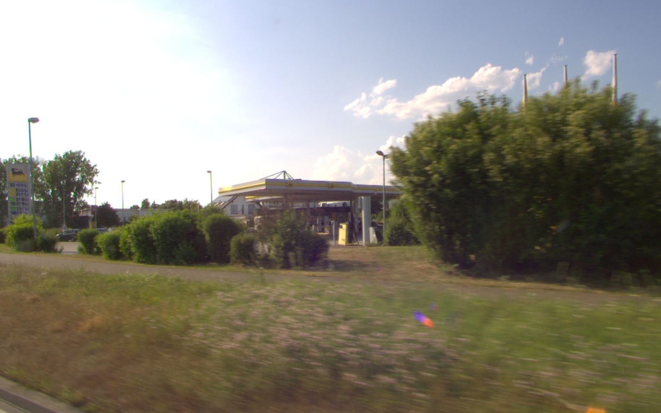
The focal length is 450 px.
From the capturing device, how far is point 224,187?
172 feet

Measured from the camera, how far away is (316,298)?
5918 millimetres

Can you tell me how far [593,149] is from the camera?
852 cm

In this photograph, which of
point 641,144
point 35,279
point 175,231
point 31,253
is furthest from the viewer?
point 31,253

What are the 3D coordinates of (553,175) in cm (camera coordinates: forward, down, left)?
(886, -56, -432)

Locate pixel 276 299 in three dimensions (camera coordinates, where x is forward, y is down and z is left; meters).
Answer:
(6.03, 1.22, 0.73)

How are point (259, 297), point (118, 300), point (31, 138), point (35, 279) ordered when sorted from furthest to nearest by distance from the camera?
point (31, 138) → point (35, 279) → point (118, 300) → point (259, 297)

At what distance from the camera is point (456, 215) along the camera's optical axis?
1066 centimetres

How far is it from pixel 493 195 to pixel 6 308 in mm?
9399

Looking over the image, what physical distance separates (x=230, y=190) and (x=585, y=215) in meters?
45.2

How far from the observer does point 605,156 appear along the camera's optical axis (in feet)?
28.9

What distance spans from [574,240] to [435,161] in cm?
352

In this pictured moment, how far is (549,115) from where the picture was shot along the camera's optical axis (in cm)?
968

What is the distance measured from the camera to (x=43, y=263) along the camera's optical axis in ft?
54.4

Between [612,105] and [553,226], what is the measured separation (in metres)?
2.64

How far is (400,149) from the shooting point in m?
12.5

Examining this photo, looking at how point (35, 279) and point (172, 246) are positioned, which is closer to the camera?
point (35, 279)

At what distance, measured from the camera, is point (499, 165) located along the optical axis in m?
9.17

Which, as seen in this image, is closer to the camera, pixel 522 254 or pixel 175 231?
pixel 522 254

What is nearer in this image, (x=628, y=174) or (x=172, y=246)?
(x=628, y=174)

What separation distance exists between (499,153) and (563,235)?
2097 mm

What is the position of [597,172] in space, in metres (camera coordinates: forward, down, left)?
(8.71, -0.62, -5.07)

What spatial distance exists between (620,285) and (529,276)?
5.80 ft
